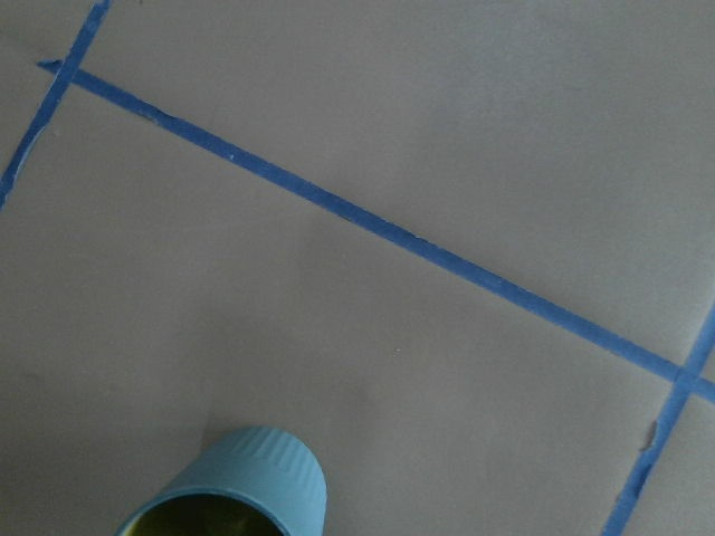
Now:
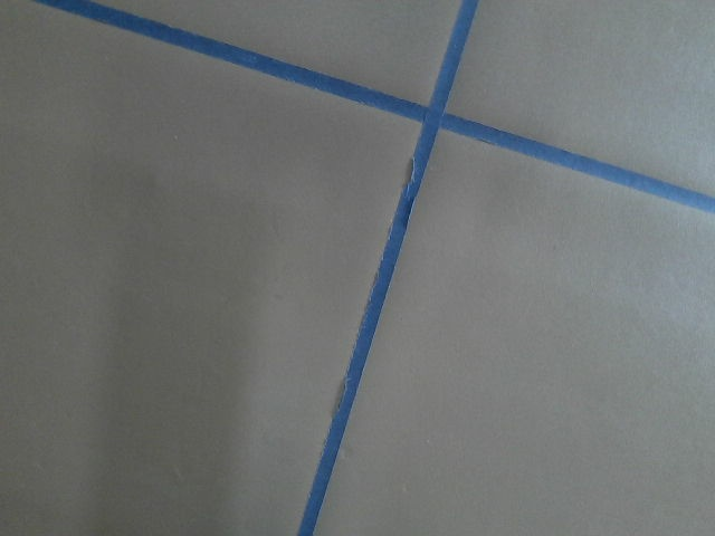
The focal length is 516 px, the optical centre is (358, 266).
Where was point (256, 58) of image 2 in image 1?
[500, 283]
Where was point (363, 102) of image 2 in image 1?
[610, 349]
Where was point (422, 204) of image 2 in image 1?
[659, 475]
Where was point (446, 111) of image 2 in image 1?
[702, 375]
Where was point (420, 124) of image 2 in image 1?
[670, 384]
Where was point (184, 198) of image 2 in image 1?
[392, 417]
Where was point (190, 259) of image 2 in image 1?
[384, 487]
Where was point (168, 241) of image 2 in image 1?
[363, 462]
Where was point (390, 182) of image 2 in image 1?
[626, 443]
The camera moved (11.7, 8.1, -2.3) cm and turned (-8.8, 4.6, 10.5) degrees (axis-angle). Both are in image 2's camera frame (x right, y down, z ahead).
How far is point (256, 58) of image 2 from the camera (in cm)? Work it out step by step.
Match in image 1: (500, 283)
Lens distortion: small
Corrected for the turn = (500, 283) rotated by (8.8, -4.6, -10.5) degrees = (451, 182)
Shift in x = 451 - 256 = 195 px
Pixels from centre = 451 - 358 = 93 px
Depth = (focal length × move right - pixels from centre × move ahead) / shift = (516 × 11.7 - 93 × (-2.3)) / 195 = (6037.2 - (-213.9)) / 195 = 6251.1 / 195 = 32.1 cm
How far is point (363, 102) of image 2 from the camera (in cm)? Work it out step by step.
Match in image 1: (610, 349)
Lens distortion: small
Corrected for the turn = (610, 349) rotated by (8.8, -4.6, -10.5) degrees = (563, 226)
Shift in x = 563 - 363 = 200 px
Pixels from centre = 563 - 358 = 205 px
Depth = (focal length × move right - pixels from centre × move ahead) / shift = (516 × 11.7 - 205 × (-2.3)) / 200 = (6037.2 - (-471.5)) / 200 = 6508.7 / 200 = 32.5 cm
